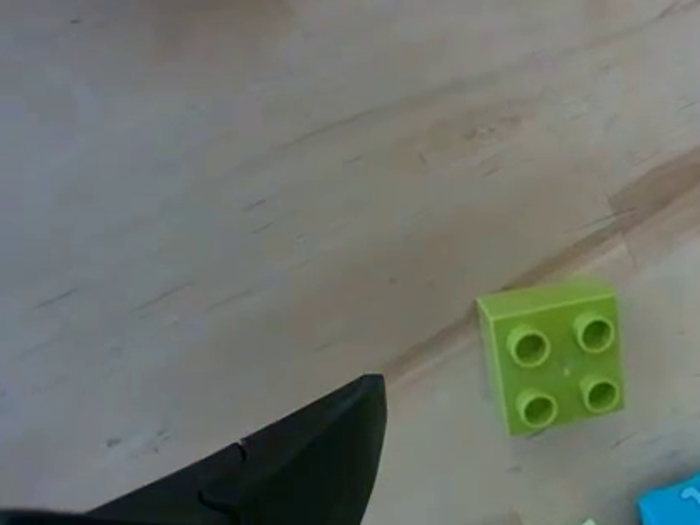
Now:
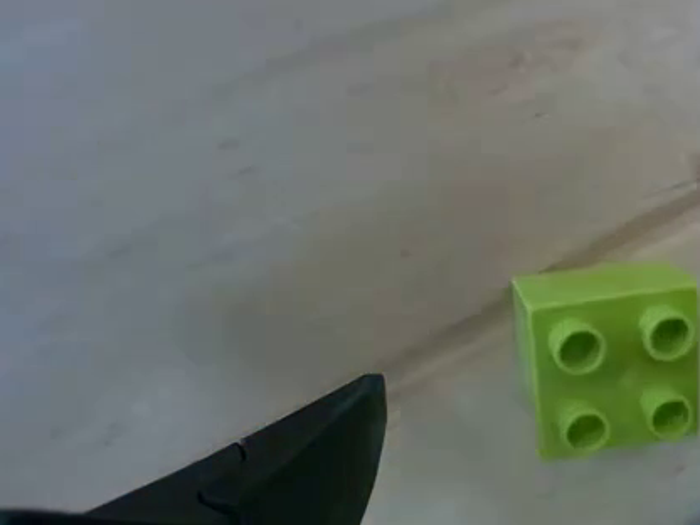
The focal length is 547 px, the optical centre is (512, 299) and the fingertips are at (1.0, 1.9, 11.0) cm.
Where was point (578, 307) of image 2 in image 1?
[527, 316]
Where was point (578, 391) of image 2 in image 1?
[531, 380]
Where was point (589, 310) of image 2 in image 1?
[536, 318]
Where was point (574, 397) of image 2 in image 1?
[528, 384]
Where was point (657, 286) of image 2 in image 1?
[586, 297]
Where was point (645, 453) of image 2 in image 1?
[585, 426]
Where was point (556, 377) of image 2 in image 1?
[513, 371]
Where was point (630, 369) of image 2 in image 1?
[569, 361]
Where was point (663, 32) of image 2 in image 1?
[581, 107]
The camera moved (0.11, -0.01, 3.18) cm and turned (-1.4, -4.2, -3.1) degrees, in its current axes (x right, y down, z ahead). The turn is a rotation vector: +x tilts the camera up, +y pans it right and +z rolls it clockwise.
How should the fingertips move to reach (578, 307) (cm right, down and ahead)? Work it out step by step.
Same point in image 1: (527, 316)
Lens distortion: small, but the parallax is too slight for a reliable depth
Estimated depth ≈ 9.5 cm
Right of the camera = (x - centre x) * depth / focal length = (578 - 512) * 9.5 / 547 = 1.1 cm
Down from the camera = (y - centre y) * depth / focal length = (307 - 299) * 9.5 / 547 = 0.1 cm
From the fingertips = (right, down, depth) - fingertips = (1.1, 0.1, 9.5) - (1.0, 1.9, 11.0) = (0.1, -1.8, -1.5) cm
Between the fingers? no
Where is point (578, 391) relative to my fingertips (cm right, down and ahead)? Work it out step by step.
Same point in image 1: (531, 380)
Lens distortion: small
Corrected for the turn = (531, 380) rotated by (1.4, 4.2, 3.1) degrees = (567, 369)
Shift in y = 369 - 391 = -22 px
Pixels from centre = 369 - 299 = 70 px
Depth = (focal length * move down - pixels from centre * move ahead) / shift = (547 * (-0.01) - 70 * 3.18) / (-22) = (-5.47 - 222.6) / (-22) = -228.07 / (-22) = 10.4 cm
Right of the camera = (x - centre x) * depth / focal length = (578 - 512) * 10.4 / 547 = 1.3 cm
Down from the camera = (y - centre y) * depth / focal length = (391 - 299) * 10.4 / 547 = 1.7 cm
From the fingertips = (right, down, depth) - fingertips = (1.3, 1.7, 10.4) - (1.0, 1.9, 11.0) = (0.3, -0.2, -0.6) cm
Between the fingers? yes
